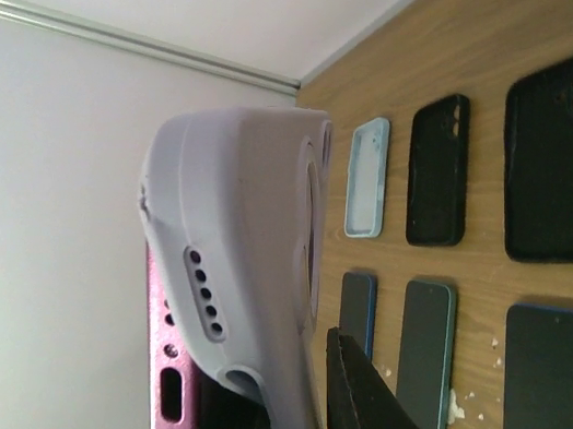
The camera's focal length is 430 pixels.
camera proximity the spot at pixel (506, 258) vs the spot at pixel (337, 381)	spot at pixel (337, 381)
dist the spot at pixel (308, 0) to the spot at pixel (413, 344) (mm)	476
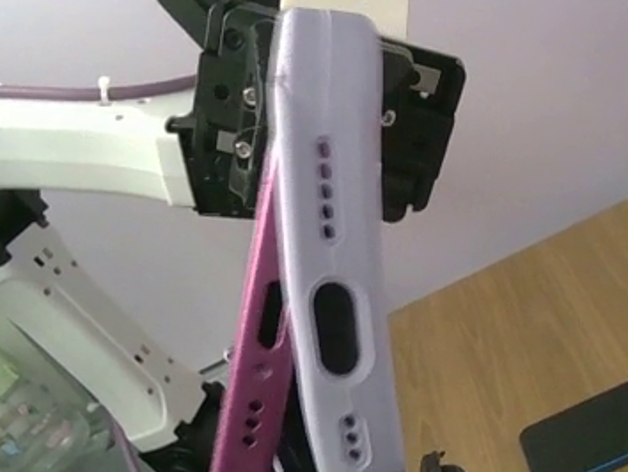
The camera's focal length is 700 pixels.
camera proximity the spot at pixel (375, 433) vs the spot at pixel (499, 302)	spot at pixel (375, 433)
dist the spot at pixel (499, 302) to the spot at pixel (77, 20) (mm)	537
